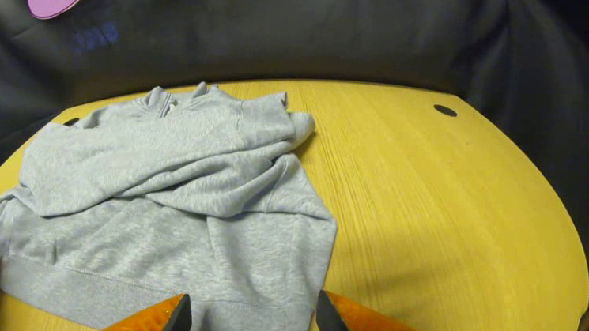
Would you say the sweatshirt at pixel (164, 220) sits under 5.4 inches away from the camera? Answer yes or no.
=> no
Camera distance of point (451, 170)?
=> 12.0 inches
When you look at this photo, can you tell me which of the two, point (84, 140) or point (251, 272), is positioned farther away from the camera that took it?
=> point (84, 140)
Quick one: depth of point (236, 241)?
=> 7.6 inches
Does the gap between the lens and point (369, 174) exceed 20 inches? Answer yes or no.
=> no
Hey, which is nearer the camera, point (464, 206) or point (88, 262)?
=> point (88, 262)
What's the 3D distance point (369, 174) to the sweatshirt at pixel (164, 220)?
=> 8.8 inches
